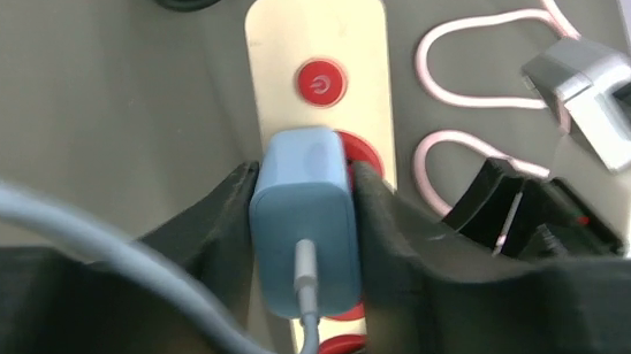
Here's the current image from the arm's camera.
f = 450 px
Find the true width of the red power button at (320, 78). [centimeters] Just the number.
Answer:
1.6
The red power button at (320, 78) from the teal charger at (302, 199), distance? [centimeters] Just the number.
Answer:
4.6
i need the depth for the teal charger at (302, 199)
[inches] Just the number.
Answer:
4.5
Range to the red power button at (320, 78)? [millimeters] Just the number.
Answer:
145
